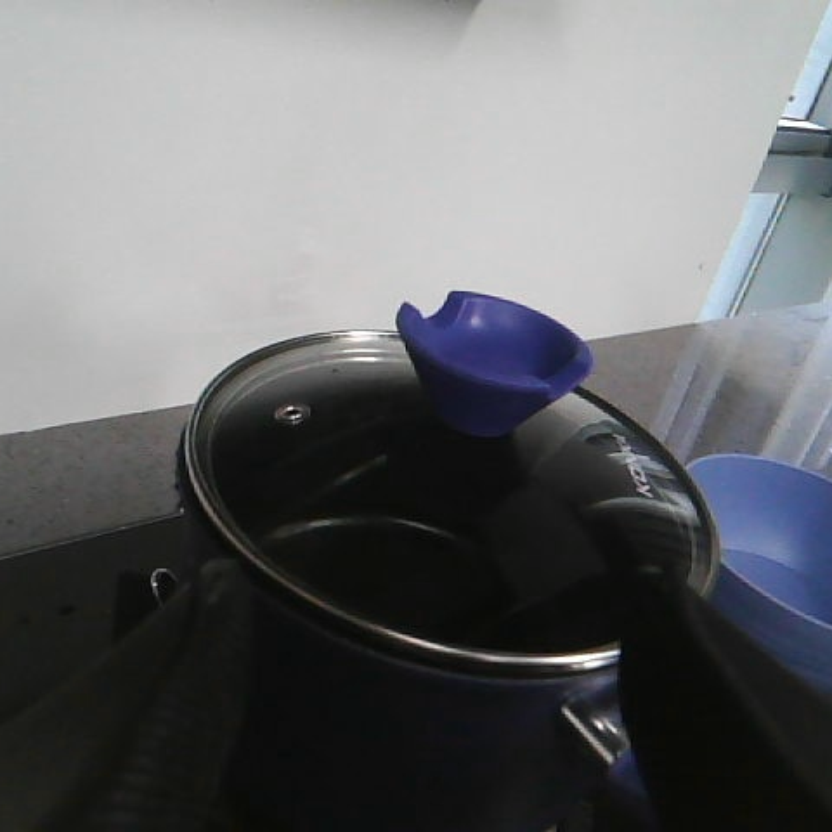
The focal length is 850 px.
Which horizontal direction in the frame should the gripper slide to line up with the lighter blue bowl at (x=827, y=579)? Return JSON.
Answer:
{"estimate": "right"}
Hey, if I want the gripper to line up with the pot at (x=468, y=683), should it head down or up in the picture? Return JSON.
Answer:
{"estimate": "down"}
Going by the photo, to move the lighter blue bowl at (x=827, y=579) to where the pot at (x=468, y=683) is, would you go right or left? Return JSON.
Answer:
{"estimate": "left"}
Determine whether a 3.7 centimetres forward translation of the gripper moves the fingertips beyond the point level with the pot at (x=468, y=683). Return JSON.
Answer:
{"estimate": false}
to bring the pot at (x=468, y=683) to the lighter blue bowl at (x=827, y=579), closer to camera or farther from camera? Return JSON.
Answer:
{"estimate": "farther"}
